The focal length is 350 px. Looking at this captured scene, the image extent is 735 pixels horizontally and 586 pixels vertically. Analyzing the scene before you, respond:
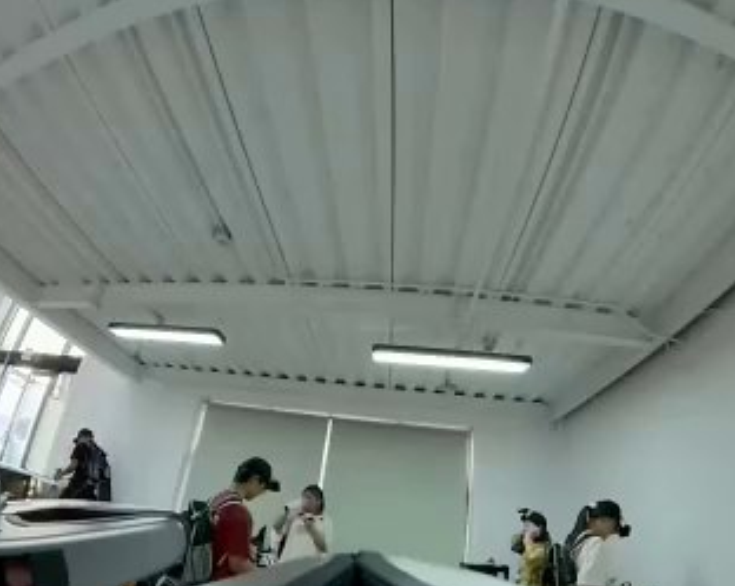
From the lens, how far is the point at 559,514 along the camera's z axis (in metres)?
3.082

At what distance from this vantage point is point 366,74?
1.385m

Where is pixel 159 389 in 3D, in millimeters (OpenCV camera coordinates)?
(-2784, 1159, 4206)

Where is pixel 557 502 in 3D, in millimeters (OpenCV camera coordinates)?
(2132, 2187, 3166)

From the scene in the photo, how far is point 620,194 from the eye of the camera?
159.3cm

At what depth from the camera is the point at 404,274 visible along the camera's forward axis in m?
2.352

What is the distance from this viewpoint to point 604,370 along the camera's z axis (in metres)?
2.751

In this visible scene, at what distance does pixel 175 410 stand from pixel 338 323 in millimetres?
2727

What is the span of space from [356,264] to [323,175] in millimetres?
674

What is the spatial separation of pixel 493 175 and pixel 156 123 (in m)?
1.599

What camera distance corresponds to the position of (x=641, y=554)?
5.766 ft

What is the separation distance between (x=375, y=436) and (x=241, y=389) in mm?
1770

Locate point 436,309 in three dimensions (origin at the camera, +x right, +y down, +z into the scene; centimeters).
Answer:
(46.7, 10.2, 239.8)

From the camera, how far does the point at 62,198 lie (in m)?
1.961

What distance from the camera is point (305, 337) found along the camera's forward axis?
3225mm

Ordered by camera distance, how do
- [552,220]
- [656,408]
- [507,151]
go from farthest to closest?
[656,408], [552,220], [507,151]

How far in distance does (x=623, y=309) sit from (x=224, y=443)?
4297mm

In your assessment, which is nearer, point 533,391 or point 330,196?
point 330,196

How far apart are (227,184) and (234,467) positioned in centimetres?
329.2

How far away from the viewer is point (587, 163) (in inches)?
59.49

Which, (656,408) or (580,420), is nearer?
(656,408)

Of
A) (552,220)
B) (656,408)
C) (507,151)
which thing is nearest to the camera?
(507,151)
